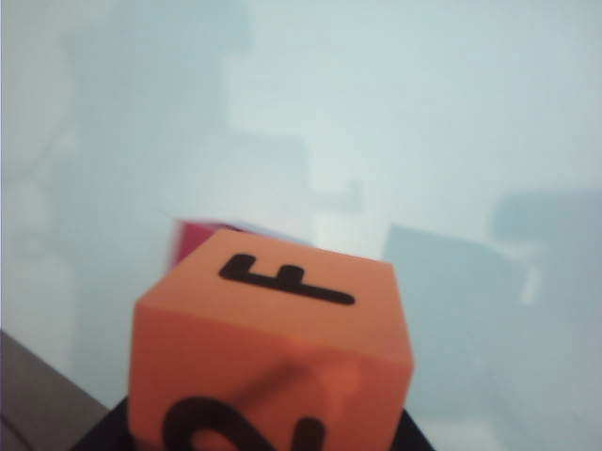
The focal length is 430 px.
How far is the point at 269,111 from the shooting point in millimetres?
259

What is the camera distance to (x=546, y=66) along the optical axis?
0.224 m

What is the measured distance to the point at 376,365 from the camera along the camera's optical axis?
76mm

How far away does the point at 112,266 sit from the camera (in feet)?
0.948

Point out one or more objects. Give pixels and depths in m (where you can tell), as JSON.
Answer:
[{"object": "red block", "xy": [198, 236]}, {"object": "orange block", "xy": [274, 349], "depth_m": 0.077}]

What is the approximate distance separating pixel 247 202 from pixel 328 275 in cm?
17.1

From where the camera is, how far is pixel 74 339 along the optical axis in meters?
0.297

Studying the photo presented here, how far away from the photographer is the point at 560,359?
9.00 inches

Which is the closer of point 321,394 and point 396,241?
point 321,394

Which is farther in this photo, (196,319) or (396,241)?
(396,241)

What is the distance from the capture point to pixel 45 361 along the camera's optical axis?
0.303 metres

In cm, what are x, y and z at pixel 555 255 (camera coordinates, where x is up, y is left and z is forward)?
(-1.6, -13.2, 22.7)

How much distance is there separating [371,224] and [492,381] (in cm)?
10.9

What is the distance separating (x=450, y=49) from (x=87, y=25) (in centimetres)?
23.2

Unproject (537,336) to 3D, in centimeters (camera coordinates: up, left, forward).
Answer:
(-6.1, -12.4, 23.1)

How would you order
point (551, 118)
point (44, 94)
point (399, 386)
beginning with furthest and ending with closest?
1. point (44, 94)
2. point (551, 118)
3. point (399, 386)

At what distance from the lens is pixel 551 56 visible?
0.730 feet

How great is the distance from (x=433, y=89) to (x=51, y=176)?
0.257 metres
